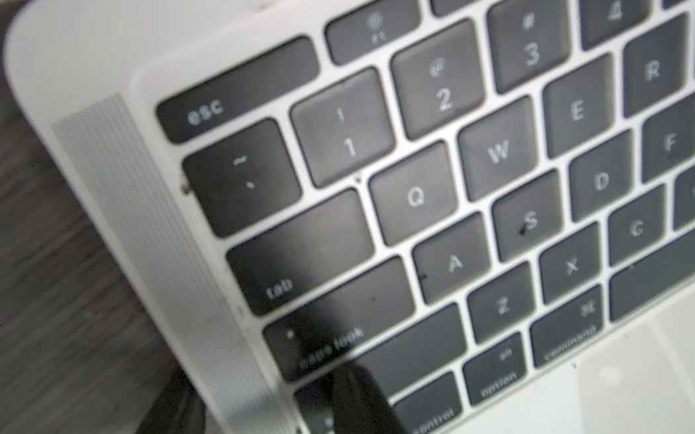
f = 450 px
Measured from the camera, the surface at (242, 323) is 3.3 inches away.
The camera depth at the surface at (85, 316) is 2.9 inches.
The surface at (664, 411) and the surface at (242, 323) sit about 5.7 inches from each other.
From the viewpoint, the surface at (664, 411) is farther than the surface at (269, 175) by approximately 3.8 inches.
The camera sees the surface at (316, 336) at a depth of 3.7 inches.
In this photo, of the surface at (563, 293) and the surface at (20, 356), the one closer to the camera is the surface at (20, 356).
